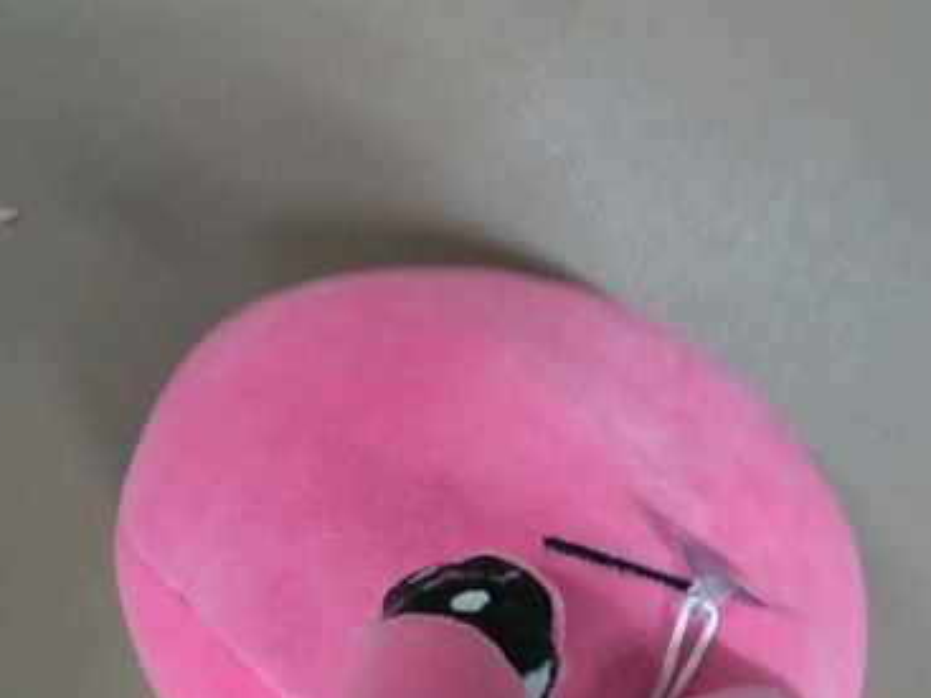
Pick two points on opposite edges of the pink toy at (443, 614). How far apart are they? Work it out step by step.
Real size ≈ 20.8 cm
Endpoints: (150, 672), (849, 534)
Size in the image = sqrt((849 - 150)^2 + (672 - 534)^2) = 712 px
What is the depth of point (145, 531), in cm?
26.1
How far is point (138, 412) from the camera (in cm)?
30.1
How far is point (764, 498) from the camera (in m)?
0.290
